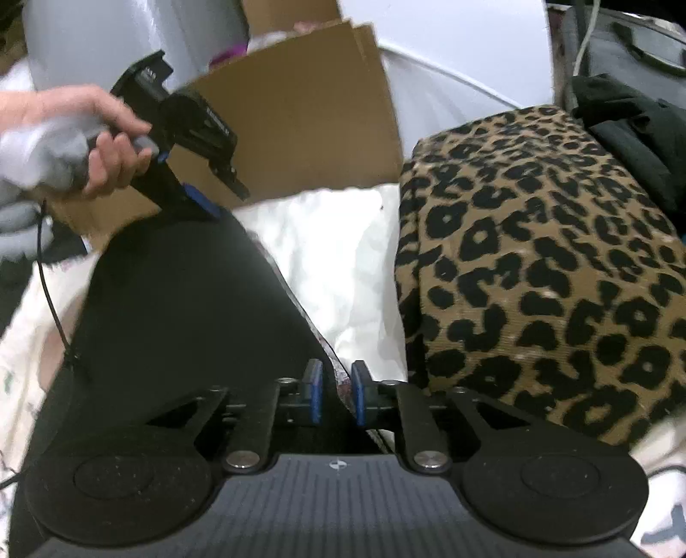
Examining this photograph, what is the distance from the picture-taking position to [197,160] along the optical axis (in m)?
0.425

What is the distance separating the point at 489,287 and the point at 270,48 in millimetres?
325

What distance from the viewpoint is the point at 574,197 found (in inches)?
5.95

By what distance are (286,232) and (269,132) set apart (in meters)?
0.144

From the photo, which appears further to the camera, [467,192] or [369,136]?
[369,136]

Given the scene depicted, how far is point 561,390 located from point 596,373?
20 mm

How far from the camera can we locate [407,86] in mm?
306

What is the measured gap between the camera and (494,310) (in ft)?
0.437

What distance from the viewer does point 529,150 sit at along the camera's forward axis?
0.187 metres

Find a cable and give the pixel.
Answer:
[49, 301]

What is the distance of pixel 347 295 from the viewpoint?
251mm

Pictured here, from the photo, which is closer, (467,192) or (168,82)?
(467,192)

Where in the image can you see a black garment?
[180, 309]

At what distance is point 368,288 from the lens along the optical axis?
0.250 m

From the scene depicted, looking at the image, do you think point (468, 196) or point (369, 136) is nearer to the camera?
point (468, 196)

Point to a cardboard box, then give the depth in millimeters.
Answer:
(300, 107), 327 millimeters

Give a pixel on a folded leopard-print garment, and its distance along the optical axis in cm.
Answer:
(536, 266), 13.3 cm

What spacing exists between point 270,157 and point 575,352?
40.1cm

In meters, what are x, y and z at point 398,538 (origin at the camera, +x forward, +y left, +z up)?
(0.037, -0.009, -0.037)

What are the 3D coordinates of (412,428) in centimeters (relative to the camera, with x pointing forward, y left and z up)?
(6.7, -1.6, -3.1)

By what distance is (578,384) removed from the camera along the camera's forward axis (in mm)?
110
